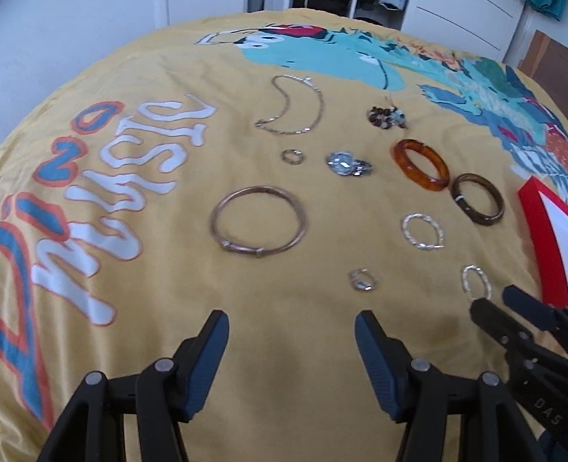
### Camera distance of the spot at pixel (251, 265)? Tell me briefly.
It's roughly 16.7cm from the lens.

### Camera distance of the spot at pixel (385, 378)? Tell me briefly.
It's roughly 7.0cm from the lens.

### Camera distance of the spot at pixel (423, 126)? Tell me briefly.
It's roughly 30.4cm from the lens.

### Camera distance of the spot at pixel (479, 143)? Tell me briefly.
It's roughly 30.5cm from the lens.

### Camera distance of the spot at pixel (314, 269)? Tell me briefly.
It's roughly 16.9cm from the lens.

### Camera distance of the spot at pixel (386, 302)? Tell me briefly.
It's roughly 15.8cm from the lens.

